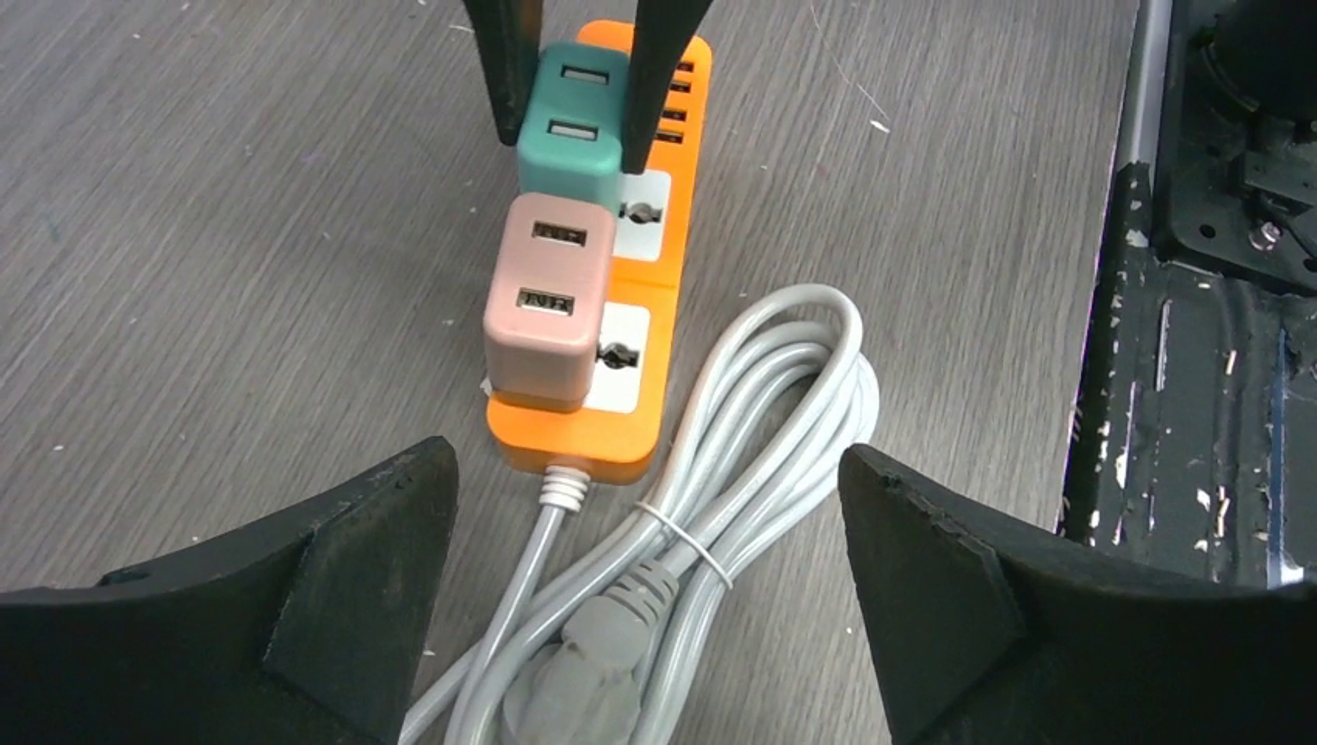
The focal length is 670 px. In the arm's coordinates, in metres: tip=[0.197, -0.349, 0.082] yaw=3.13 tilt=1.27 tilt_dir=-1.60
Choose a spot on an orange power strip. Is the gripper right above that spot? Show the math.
Orange power strip: pixel (601, 441)
Going straight down, the gripper lands at: (639, 504)
Offset right in the picture ≈ -0.011 m
Offset up in the picture ≈ 0.014 m
Picture right, in the arm's axes = (cos(yaw), sin(yaw)) = (cos(3.13), sin(3.13)) = (-1.000, 0.012)
Picture up, in the arm's axes = (-sin(yaw), cos(yaw)) = (-0.012, -1.000)
Move = offset right · picture right + offset up · picture up = -0.011 · (-1.000, 0.012) + 0.014 · (-0.012, -1.000) = (0.011, -0.014) m
Goal = tip + move = (0.197, -0.349) + (0.011, -0.014) = (0.208, -0.363) m
Length of the move = √(0.011² + (-0.014)²) = 0.018 m
Lined up (within 0.02 m)? 0.018 < 0.02, so yes
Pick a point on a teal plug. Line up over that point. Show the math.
Teal plug: pixel (569, 143)
Going straight down, the gripper lands at: (639, 504)
Offset right in the picture ≈ -0.021 m
Offset up in the picture ≈ 0.075 m
Picture right, in the arm's axes = (cos(yaw), sin(yaw)) = (cos(3.13), sin(3.13)) = (-1.000, 0.012)
Picture up, in the arm's axes = (-sin(yaw), cos(yaw)) = (-0.012, -1.000)
Move = offset right · picture right + offset up · picture up = -0.021 · (-1.000, 0.012) + 0.075 · (-0.012, -1.000) = (0.020, -0.075) m
Goal = tip + move = (0.197, -0.349) + (0.020, -0.075) = (0.217, -0.424) m
Length of the move = √(0.020² + (-0.075)²) = 0.078 m
Lined up to begin with (within 0.02 m)? 0.078 ≥ 0.02, so no
